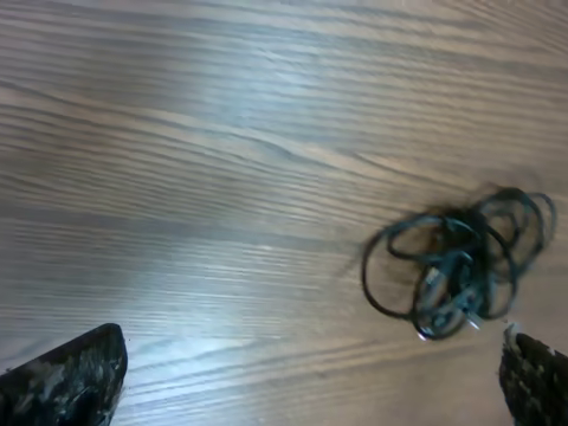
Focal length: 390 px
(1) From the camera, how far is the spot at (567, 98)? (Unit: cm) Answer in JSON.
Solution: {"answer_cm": 33.0}
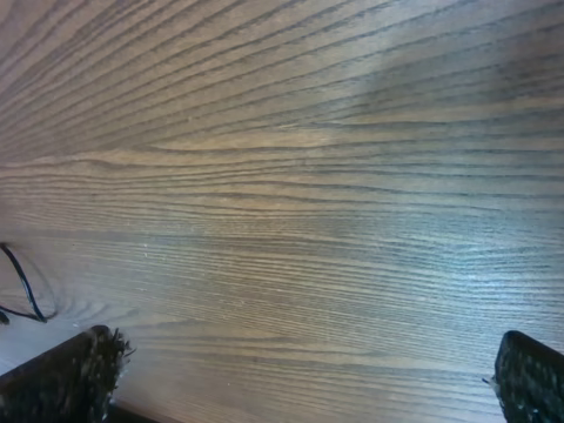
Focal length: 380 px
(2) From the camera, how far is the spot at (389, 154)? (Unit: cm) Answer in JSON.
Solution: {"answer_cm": 19.0}
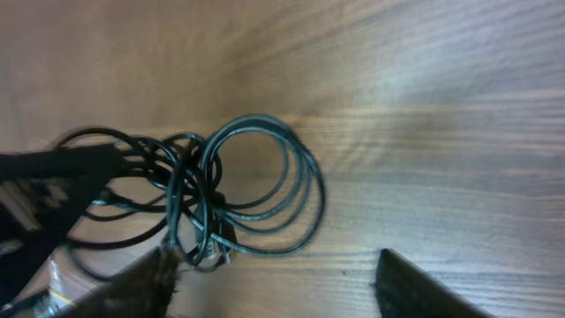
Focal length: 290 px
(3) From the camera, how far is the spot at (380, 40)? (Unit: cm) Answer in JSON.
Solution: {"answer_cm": 28.3}
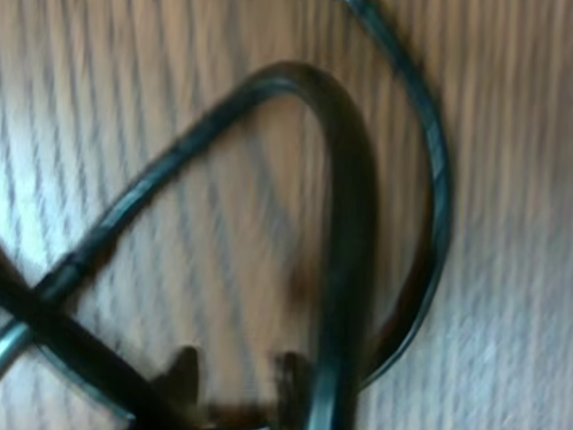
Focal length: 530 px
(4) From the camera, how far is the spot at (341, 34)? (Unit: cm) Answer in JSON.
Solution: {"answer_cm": 11.0}
